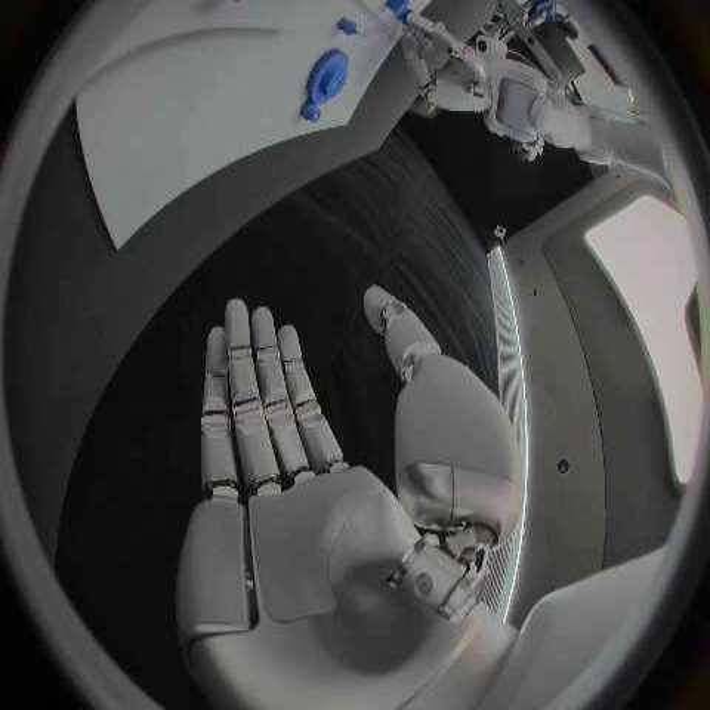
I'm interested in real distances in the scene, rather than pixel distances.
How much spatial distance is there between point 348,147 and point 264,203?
10.96 inches

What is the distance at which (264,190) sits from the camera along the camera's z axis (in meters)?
0.255

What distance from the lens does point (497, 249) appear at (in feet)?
7.416

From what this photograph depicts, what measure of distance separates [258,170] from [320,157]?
18.6cm

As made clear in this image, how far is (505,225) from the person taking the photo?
2.006 meters

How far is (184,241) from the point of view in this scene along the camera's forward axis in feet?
0.554

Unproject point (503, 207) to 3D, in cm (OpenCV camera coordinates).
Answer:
(200.7, -152.7, 186.4)

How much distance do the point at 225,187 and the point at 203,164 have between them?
0.163 ft

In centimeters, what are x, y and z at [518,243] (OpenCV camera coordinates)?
(221.2, -116.3, 189.7)

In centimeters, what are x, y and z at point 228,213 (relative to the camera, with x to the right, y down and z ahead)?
(-16.4, -15.3, 21.6)

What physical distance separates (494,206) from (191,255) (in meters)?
3.075

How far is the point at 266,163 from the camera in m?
0.211

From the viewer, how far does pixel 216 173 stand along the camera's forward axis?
0.147 m

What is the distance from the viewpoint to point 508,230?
202.4 cm

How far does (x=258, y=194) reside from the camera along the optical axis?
24.9 cm

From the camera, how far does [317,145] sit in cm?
28.2

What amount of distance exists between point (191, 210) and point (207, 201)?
0.073 feet
